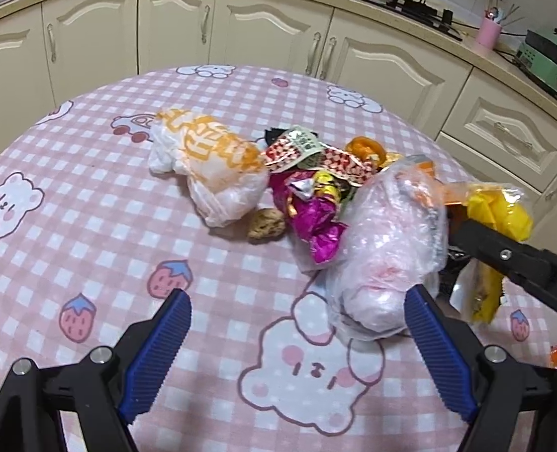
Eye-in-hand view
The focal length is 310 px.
Quick one: depth of the point at <65, 369>? (in meters) Use a full sentence. The camera sees the point at <65, 369> at a depth of 0.067 meters.
From the camera, how far is the point at <349, 343>? (in meters) Use a full sentence. The distance between the camera and the point at <349, 343> comes out to 0.177 meters.
Camera distance of the point at <444, 428>? (in meters) Use a full sentence. The point at <444, 428> lies at roughly 0.142 meters from the camera.
Judging by depth only, is the point at <516, 374> nearer to the viewer than the point at <273, 364>? Return a boolean. True
What's the depth to the point at <233, 200>? (in meters) Use a full sentence. The point at <233, 200> appears at a camera distance of 0.195 meters.
Tell me the distance between the camera and the point at <270, 347>. (in meters) Use a full sentence. The point at <270, 347> is at a depth of 0.169 meters.
Give an estimate of the distance between the point at <516, 374> and the point at <270, 347>. (in meters) Use a full sentence. The segment joining the point at <516, 374> and the point at <270, 347> has a length of 0.134 meters.
